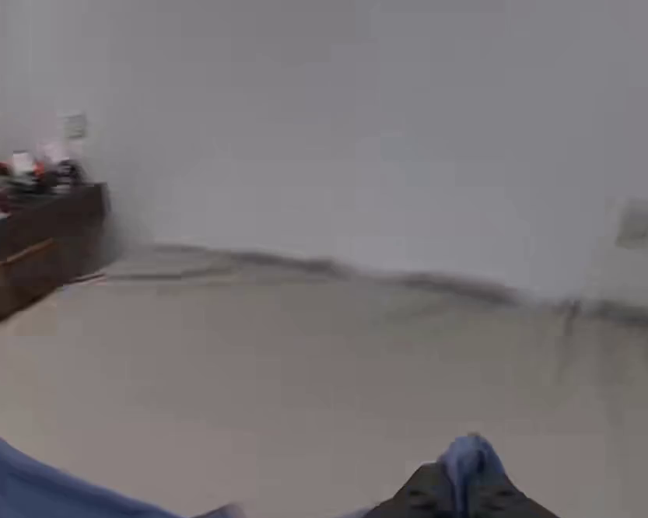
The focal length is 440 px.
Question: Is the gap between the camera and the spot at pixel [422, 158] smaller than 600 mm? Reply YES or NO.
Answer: NO

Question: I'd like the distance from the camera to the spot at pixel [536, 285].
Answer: Roughly 1155 mm from the viewpoint.

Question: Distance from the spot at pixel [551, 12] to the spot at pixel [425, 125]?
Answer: Approximately 462 mm.

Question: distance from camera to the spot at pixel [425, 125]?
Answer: Roughly 1160 mm.

